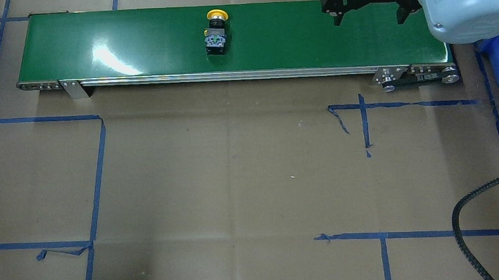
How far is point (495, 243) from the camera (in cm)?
76.3
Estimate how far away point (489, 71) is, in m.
0.891
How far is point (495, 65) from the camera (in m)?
0.881
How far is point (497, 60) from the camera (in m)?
0.881
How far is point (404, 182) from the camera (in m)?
0.811
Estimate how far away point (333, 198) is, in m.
0.806
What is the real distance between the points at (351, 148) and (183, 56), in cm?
34.9
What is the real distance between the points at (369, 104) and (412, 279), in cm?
31.5
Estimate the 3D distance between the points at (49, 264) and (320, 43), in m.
0.615
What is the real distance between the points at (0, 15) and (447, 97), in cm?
92.6
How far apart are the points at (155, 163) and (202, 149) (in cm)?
8.8
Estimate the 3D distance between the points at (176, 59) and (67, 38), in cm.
22.0
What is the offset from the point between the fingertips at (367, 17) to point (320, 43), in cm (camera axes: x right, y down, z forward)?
-3.4, 0.9, 17.2
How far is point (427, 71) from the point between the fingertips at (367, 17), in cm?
22.2
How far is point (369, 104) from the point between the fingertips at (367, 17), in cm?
23.2
